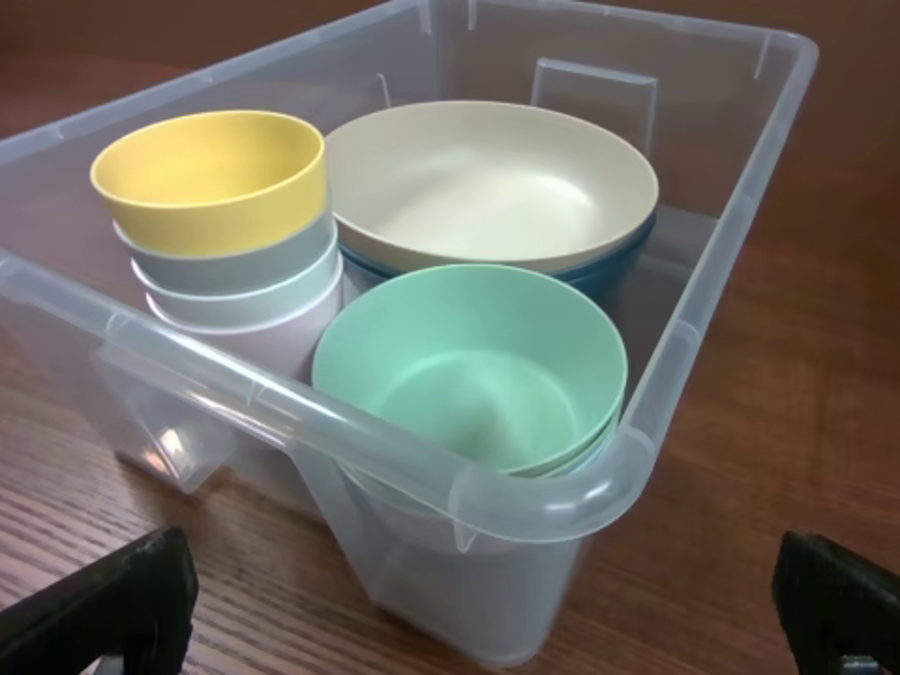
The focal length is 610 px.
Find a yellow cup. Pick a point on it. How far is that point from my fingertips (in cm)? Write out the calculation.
Where the fingertips would meet: at (499, 558), depth ~ 9.5 cm
Yellow cup: at (209, 179), depth ~ 23.7 cm
Ahead = object depth - fingertip depth = 23.7 - 9.5 = 14.2 cm
Right of the fingertips ~ -11.4 cm
Down from the fingertips ~ -9.6 cm
Total distance = sqrt(ahead**2 + right**2 + down**2) = sqrt(14.2**2 + (-11.4)**2 + (-9.6)**2) = 20.6 cm
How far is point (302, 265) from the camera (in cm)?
21.8
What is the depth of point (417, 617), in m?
0.226
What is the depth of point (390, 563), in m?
0.201
